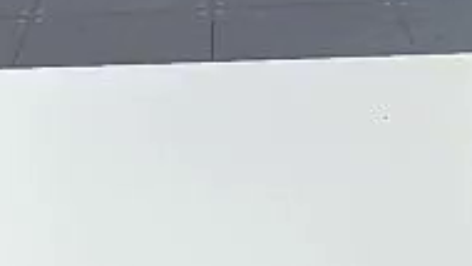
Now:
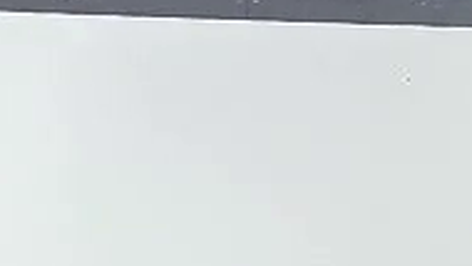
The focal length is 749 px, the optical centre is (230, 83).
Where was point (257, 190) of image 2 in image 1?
[236, 258]
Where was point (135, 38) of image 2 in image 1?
[96, 92]
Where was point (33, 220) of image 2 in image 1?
out of view
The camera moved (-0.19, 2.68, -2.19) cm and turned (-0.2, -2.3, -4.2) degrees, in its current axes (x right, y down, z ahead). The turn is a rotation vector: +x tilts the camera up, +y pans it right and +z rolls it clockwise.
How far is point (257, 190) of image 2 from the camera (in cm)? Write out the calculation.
Match in image 1: (236, 258)
Lens distortion: small
Without the rotation = (236, 258) rotated by (0.2, 2.3, 4.2) degrees = (253, 256)
Shift in y = 256 - 190 = 66 px
Pixels from centre = 256 - 83 = 173 px
Depth = (focal length × move down - pixels from centre × move ahead) / shift = (749 × 2.68 - 173 × (-2.19)) / 66 = (2007.32 - (-378.87)) / 66 = 2386.19 / 66 = 36.2 cm
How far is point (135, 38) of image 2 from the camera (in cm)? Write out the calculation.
Match in image 1: (96, 92)
Lens distortion: small
Without the rotation = (96, 92) rotated by (0.2, 2.3, 4.2) degrees = (127, 81)
Shift in y = 81 - 38 = 43 px
Pixels from centre = 81 - 83 = -2 px
Depth = (focal length × move down - pixels from centre × move ahead) / shift = (749 × 2.68 - (-2) × (-2.19)) / 43 = (2007.32 - 4.38) / 43 = 2002.94 / 43 = 46.6 cm
